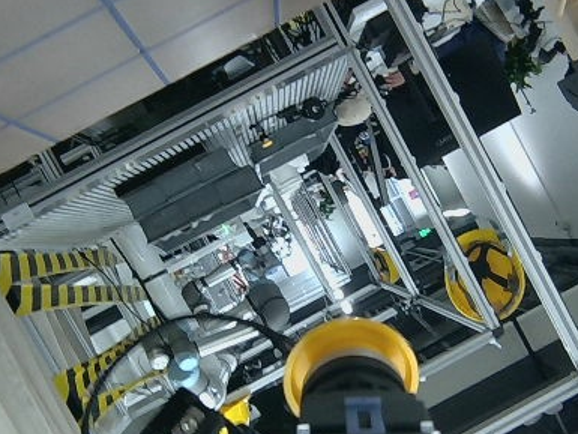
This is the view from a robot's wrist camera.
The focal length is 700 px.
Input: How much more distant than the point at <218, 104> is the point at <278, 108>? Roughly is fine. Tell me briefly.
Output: 31 cm.
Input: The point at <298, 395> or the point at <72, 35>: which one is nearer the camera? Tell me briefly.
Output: That's the point at <298, 395>.
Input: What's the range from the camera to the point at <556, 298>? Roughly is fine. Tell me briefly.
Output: 135 cm from the camera.
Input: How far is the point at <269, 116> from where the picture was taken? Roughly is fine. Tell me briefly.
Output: Depth: 232 cm.
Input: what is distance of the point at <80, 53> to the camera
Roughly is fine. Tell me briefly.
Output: I'd estimate 104 cm.
